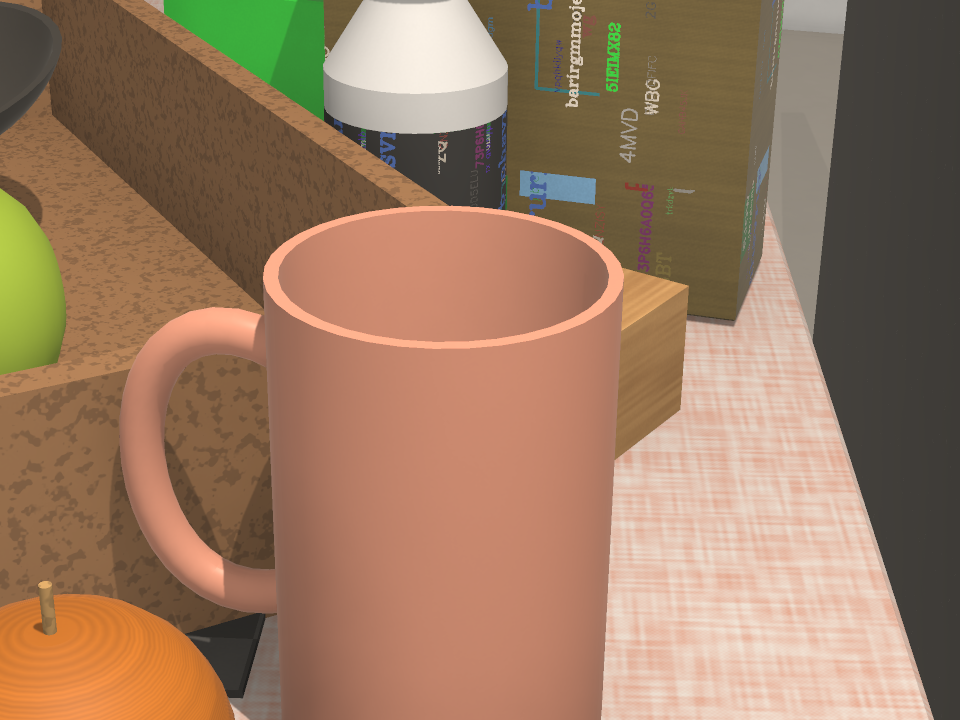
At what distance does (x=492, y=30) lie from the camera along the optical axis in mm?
585

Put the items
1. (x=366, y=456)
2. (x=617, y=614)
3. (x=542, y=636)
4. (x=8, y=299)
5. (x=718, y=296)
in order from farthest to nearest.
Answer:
(x=718, y=296), (x=8, y=299), (x=617, y=614), (x=542, y=636), (x=366, y=456)

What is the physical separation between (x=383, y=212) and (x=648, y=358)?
14.6 centimetres

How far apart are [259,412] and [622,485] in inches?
4.99

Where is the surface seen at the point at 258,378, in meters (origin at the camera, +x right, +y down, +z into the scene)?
(-0.051, 0.004, 0.421)

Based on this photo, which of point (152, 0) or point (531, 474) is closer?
point (531, 474)

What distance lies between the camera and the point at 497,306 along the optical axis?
0.408m

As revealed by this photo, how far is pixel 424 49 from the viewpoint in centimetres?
54.0

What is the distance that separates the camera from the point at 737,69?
56.7cm

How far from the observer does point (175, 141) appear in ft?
2.130

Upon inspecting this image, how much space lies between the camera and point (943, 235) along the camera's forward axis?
1.242 meters

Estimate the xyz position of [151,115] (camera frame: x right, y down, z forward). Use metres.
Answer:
(-0.120, -0.089, 0.667)

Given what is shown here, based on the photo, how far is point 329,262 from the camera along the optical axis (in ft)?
1.291

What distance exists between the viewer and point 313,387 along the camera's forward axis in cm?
35.2

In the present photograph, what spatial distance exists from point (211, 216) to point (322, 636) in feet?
0.931

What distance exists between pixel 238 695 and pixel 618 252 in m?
0.239

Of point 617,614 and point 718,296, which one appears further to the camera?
point 718,296

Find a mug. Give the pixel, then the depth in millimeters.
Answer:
[416,463], 348 millimeters
